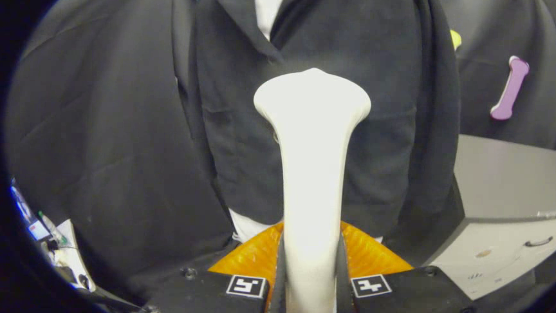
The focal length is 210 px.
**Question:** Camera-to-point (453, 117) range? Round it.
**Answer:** 20 cm

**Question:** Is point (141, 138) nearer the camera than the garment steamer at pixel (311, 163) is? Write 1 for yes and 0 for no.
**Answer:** 0

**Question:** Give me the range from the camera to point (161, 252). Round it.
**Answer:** 99 cm

